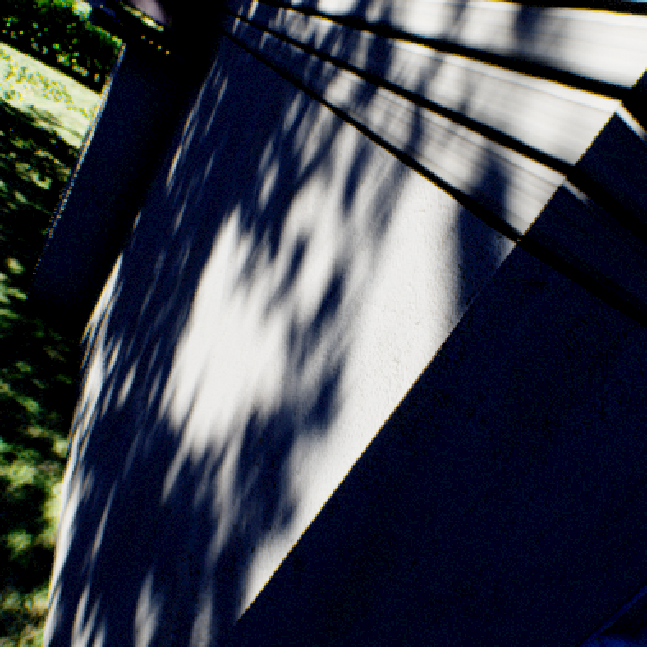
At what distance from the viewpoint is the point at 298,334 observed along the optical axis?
1823 millimetres

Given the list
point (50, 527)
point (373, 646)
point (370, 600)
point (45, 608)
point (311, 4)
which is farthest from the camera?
point (50, 527)

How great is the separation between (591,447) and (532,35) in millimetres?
1235

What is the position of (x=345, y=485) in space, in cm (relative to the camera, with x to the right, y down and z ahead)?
(6, 43, 138)

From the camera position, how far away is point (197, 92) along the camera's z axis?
4902mm

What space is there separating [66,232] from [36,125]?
698cm

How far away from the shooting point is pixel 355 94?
206 cm

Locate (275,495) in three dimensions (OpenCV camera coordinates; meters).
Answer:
(-0.14, 0.53, 1.62)

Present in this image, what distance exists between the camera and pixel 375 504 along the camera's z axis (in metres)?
1.47

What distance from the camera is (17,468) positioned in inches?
168

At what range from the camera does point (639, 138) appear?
3.49ft

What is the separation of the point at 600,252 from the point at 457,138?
49 cm

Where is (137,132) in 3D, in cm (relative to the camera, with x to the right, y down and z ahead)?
(-186, -193, 551)

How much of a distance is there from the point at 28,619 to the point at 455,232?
3.65 meters

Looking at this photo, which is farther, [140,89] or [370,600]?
[140,89]

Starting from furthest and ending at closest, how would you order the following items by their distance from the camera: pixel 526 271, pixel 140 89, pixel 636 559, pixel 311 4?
pixel 140 89 > pixel 311 4 > pixel 636 559 > pixel 526 271

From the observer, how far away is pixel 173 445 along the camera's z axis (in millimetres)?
2506

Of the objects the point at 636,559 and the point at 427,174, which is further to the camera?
the point at 636,559

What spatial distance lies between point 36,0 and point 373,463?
19333 millimetres

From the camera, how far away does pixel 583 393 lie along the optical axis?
1.48 metres

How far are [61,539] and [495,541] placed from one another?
323cm

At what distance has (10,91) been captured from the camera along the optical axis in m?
12.3

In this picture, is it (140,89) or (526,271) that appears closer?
(526,271)
